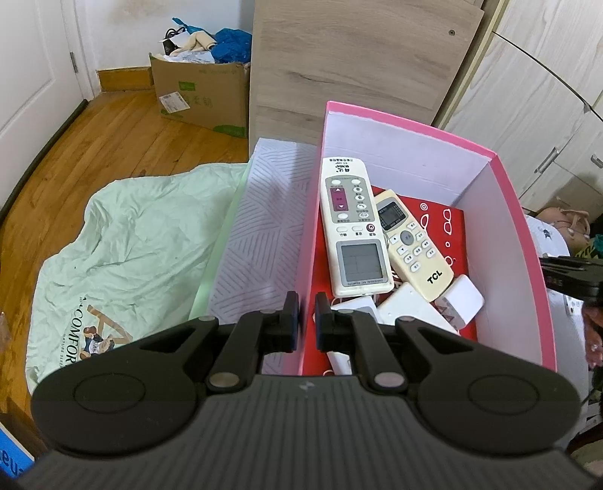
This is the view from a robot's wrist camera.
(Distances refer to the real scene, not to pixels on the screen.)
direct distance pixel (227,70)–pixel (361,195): 59.1 centimeters
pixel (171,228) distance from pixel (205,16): 73.9 centimeters
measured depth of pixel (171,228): 61.8 centimeters
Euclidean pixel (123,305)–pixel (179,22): 87.8 centimeters
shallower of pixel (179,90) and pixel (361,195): pixel (361,195)
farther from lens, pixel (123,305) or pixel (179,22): pixel (179,22)
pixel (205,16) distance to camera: 70.7 centimeters
